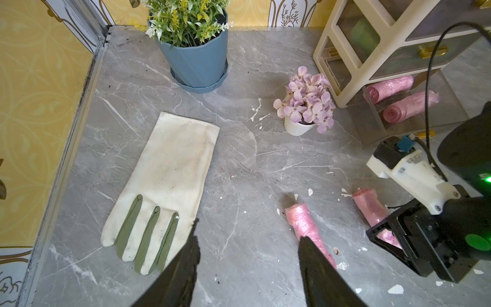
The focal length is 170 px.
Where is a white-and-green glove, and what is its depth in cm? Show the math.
Location: (164, 180)
Edges: (130, 176), (197, 209)
Span in pixels = sqrt((197 - 130)^2 + (209 - 176)^2) = 75 px
Physical span ≈ 13.5 cm
Distance from the camera = focal length * physical span / span in pixels = 170 * 13.5 / 75 = 30.6 cm
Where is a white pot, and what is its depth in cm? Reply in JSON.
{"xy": [298, 128], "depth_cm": 32.8}
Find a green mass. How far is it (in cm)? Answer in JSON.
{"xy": [365, 34], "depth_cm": 30.2}
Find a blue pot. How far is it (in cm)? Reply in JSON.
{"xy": [199, 53], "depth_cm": 28.2}
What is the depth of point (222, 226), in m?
0.297
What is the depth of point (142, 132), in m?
0.351
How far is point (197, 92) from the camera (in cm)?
39.0
